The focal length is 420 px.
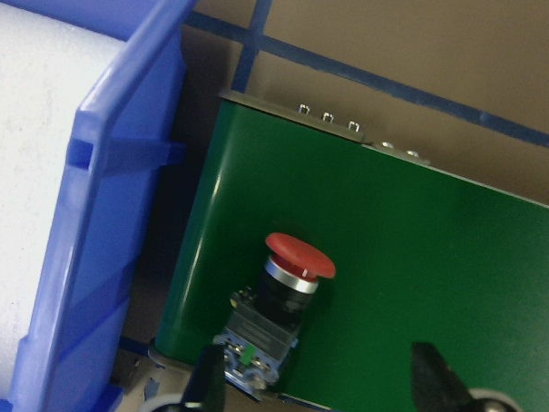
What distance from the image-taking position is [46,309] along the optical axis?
186mm

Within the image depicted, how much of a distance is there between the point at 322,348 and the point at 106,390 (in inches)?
6.90

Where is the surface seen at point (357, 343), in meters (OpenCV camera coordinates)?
(0.050, 0.083, 0.254)

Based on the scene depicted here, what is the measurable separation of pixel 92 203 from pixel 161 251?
0.447ft

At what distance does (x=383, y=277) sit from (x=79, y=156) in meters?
0.172

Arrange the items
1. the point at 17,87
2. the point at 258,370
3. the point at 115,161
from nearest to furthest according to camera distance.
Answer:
the point at 115,161
the point at 258,370
the point at 17,87

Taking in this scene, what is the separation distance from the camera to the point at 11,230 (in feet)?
0.950

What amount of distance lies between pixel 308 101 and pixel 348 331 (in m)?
0.154

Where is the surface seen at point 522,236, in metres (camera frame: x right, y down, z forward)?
(0.142, 0.017, 0.237)

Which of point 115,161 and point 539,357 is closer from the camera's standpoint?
point 115,161

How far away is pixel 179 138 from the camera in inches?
11.79

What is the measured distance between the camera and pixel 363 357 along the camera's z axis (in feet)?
0.836

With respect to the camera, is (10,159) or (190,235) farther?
(10,159)

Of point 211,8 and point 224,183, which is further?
point 211,8

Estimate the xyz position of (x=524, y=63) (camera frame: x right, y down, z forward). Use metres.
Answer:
(0.171, -0.097, 0.284)

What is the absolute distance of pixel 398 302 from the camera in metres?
0.249

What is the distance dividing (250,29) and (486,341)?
248mm

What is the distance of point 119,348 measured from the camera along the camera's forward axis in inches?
12.89

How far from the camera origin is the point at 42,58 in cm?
27.0

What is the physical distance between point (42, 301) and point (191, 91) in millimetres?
167

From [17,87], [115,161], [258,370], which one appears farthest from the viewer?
[17,87]

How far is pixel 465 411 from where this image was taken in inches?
4.18

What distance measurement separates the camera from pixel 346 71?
286 millimetres
